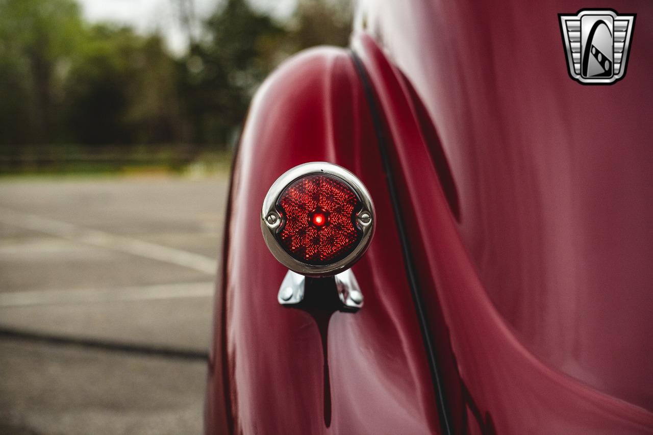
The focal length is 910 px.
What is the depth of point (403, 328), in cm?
113.1
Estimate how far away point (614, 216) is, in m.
1.136
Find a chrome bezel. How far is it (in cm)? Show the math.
Pixel: (277, 218)
Endpoints: (260, 223), (374, 213)
Size in the image = √((374 − 260)² + (223 − 213)²) = 114 px
Actual size ≈ 13.0 cm
Distance from the camera = focal length × actual size ÷ size in the image = 910 × 13.0 ÷ 114 = 103.8 cm
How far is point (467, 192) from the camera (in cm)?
120.4
